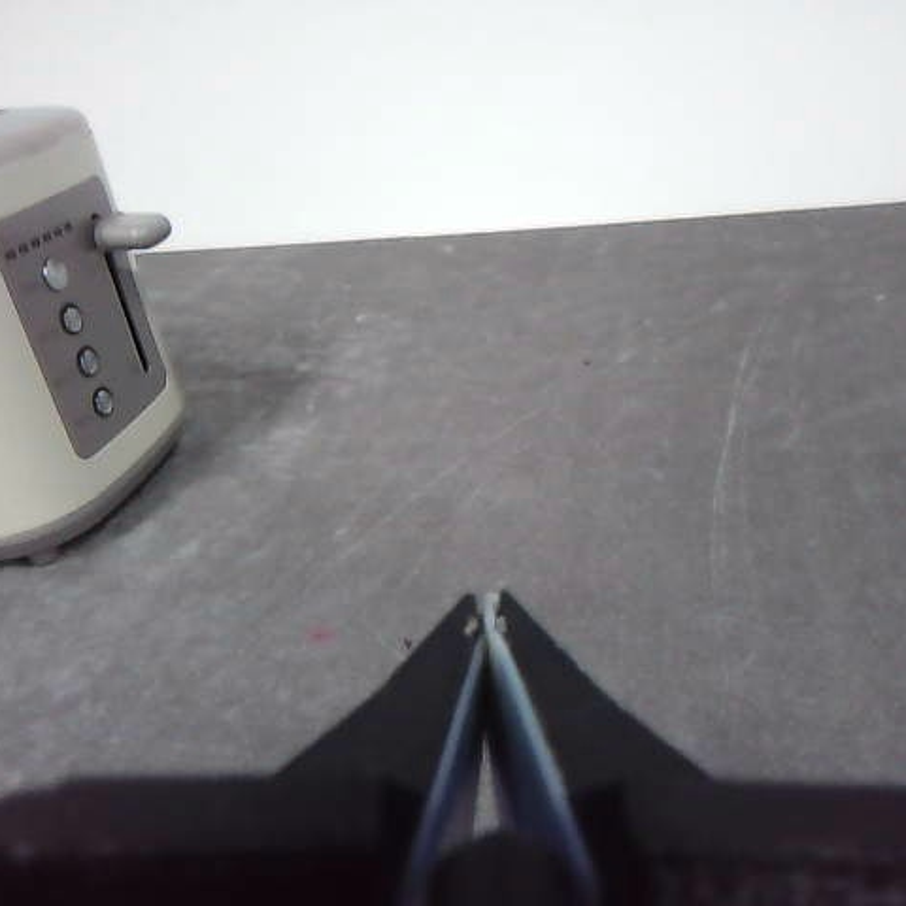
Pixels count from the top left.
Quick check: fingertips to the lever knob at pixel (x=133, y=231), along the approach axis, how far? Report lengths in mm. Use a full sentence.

The gripper's remaining advance to be level with the lever knob at pixel (x=133, y=231) is 288 millimeters.

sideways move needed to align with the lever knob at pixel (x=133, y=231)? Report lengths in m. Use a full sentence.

Laterally, the lever knob at pixel (x=133, y=231) lies away from the gripper tips by 0.159 meters to the left.

